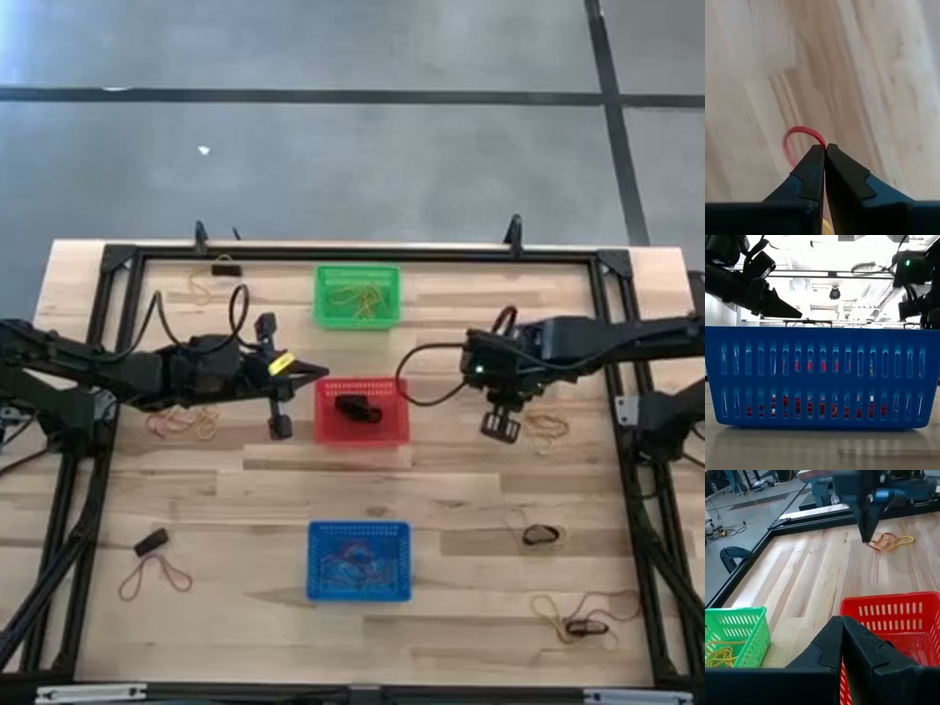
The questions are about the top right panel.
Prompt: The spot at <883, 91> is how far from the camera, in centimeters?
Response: I'd say 17.0 cm.

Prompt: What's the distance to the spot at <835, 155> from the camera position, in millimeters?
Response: I'd estimate 90 mm.

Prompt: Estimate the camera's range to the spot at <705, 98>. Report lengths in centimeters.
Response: 14.7 cm, roughly.

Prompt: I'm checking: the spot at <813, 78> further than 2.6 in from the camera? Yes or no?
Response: Yes

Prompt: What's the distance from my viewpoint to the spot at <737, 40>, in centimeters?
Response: Estimated at 14.5 cm.

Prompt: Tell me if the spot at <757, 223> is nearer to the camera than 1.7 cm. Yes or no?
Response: No

